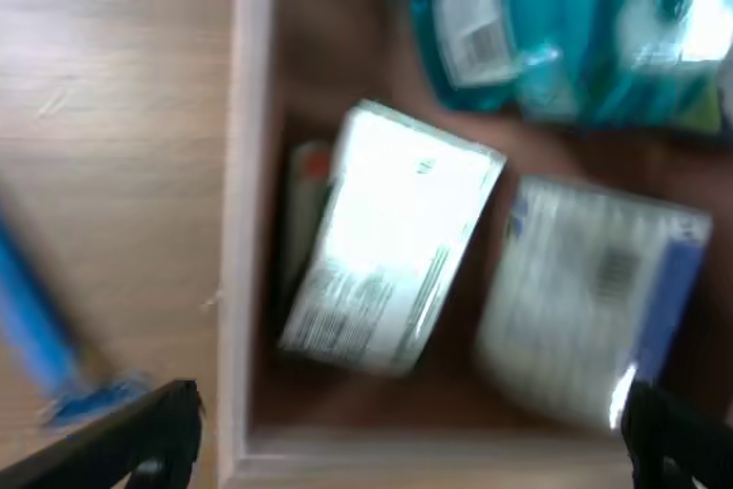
Is the horizontal gap from the blue-and-white packet at column 591, row 299 to the right edge bigger than half the image width? Format: JSON
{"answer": "no"}
If the gripper moved a little to the right in this view, would it get closer to the blue-and-white packet at column 591, row 299? Format: JSON
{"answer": "yes"}
